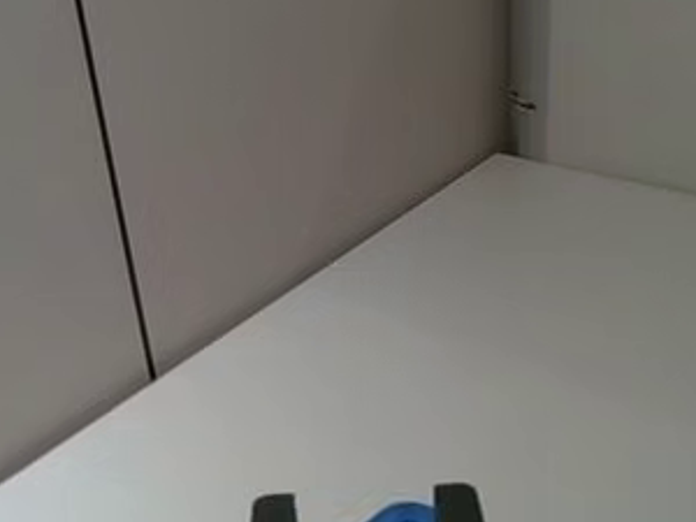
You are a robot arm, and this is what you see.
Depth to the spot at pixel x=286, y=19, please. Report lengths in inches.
That's 23in.
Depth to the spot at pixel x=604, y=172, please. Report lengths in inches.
That's 31in.
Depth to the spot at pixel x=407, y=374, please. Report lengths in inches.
That's 22in.
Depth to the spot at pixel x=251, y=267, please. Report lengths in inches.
That's 24in.
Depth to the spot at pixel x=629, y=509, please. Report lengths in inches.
That's 18in.
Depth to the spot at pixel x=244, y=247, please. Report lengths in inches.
That's 24in.
